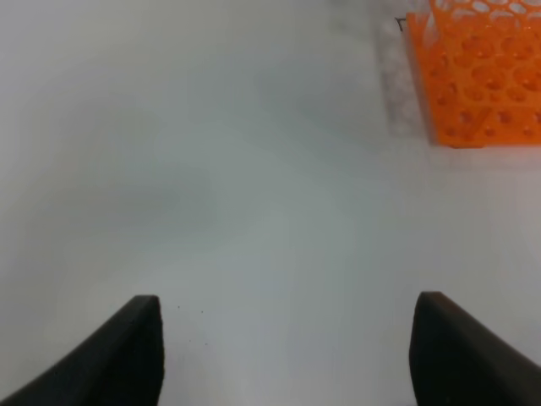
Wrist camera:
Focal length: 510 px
Report the horizontal and vertical correction that brings the gripper in line with the rack located at x=478, y=76. [cm]
=> right: 17.2 centimetres, up: 0.4 centimetres
Quick check: fingertips to the rack located at x=478, y=76, along the approach axis, how far? [cm]
=> approximately 34.8 centimetres
